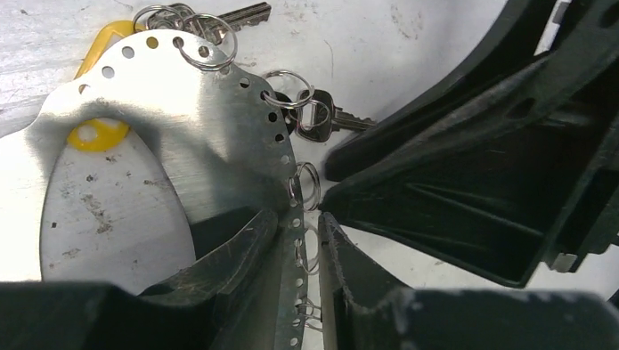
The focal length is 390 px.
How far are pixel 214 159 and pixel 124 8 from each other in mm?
63

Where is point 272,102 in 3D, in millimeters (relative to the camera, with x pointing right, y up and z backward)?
(-16, 31, -167)

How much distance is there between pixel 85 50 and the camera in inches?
5.21

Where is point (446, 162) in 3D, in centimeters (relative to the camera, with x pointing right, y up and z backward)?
(4.9, 0.4, -13.7)

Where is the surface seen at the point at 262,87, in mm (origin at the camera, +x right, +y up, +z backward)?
(-20, 37, -163)

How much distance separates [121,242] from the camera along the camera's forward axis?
0.474 feet

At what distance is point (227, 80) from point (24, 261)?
9.6 centimetres

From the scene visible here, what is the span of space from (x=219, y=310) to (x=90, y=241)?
0.104m

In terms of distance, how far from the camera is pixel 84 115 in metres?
0.131

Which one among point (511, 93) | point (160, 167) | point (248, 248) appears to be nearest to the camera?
point (248, 248)

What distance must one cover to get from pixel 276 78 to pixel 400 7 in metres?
0.086

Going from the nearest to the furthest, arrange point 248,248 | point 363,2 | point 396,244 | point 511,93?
point 248,248 → point 511,93 → point 363,2 → point 396,244

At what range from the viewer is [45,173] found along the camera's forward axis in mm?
129

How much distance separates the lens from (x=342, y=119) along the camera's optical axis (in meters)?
0.192

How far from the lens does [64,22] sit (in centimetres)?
12.8

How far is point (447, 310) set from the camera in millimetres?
32

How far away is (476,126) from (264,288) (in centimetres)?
8.6

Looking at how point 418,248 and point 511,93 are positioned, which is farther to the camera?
point 418,248

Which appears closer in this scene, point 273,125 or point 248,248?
point 248,248

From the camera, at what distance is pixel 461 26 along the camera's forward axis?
235mm

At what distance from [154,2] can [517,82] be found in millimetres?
131

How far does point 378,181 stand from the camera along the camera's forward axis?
0.145m

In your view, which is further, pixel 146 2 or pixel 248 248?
pixel 146 2
